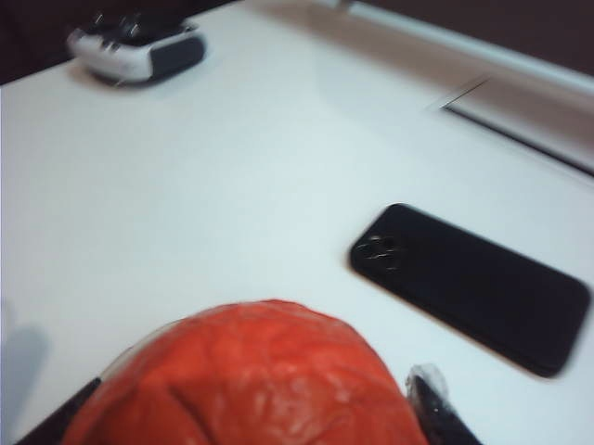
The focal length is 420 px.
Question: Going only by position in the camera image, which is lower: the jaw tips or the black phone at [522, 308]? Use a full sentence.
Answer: The jaw tips are lower in the camera image.

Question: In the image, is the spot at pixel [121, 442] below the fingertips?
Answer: Yes.

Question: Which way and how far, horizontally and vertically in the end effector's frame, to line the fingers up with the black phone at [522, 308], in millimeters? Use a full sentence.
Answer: The in-plane displacement from the gripper axis to the black phone at [522, 308] amounts to 157 mm to the right and 122 mm down.

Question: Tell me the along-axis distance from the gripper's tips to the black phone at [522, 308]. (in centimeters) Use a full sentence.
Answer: Counting only the direction the gripper points, the black phone at [522, 308] is ahead of the jaw tips by 15.8 cm.

